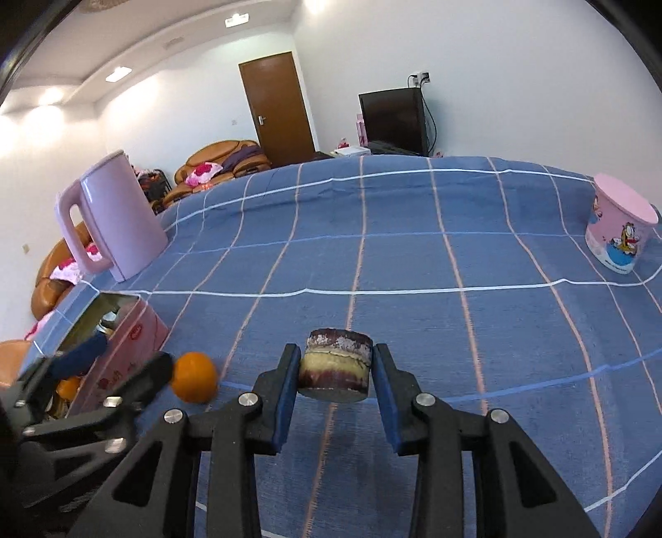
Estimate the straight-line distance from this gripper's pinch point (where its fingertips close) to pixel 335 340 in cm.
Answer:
2.6

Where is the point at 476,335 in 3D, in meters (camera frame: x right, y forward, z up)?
(0.098, 0.152, -0.034)

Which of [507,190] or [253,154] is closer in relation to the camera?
[507,190]

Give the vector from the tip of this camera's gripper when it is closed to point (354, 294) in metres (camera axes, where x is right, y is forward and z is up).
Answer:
(0.016, 0.079, 0.029)

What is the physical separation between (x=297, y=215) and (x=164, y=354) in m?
0.248

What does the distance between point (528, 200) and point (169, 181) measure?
4554 millimetres

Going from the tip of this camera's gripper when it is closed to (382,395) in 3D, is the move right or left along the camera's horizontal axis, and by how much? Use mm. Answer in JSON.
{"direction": "right", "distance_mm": 17}

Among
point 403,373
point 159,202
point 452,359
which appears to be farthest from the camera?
point 159,202

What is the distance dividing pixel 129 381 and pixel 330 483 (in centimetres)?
11.2

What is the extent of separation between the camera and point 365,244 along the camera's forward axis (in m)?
0.261

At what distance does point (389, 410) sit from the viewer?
7.6 cm

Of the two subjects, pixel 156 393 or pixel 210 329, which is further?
pixel 210 329

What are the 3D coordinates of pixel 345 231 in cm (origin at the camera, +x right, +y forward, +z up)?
(1.4, 28.8, 6.2)

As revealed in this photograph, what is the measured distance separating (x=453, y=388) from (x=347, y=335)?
0.258 ft

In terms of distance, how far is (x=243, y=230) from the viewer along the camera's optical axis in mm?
339

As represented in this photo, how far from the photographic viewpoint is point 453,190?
26.5 centimetres

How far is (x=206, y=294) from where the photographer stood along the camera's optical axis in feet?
0.817

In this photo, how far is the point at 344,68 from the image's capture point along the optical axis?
6.184 ft

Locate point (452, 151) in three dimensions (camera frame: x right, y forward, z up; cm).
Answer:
(70.2, 123.0, 78.7)

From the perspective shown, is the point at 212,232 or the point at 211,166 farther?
the point at 211,166

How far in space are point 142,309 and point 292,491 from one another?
7.86 inches

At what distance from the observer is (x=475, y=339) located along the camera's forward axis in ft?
0.492

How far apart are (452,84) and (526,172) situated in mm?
1231

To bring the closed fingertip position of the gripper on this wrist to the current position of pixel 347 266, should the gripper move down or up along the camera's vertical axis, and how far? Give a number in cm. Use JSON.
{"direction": "up", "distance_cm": 5.4}

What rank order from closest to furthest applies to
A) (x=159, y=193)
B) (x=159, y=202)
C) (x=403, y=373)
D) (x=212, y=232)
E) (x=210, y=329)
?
(x=403, y=373), (x=210, y=329), (x=212, y=232), (x=159, y=202), (x=159, y=193)

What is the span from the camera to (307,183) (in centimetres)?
32.1

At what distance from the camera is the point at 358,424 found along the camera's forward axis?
127mm
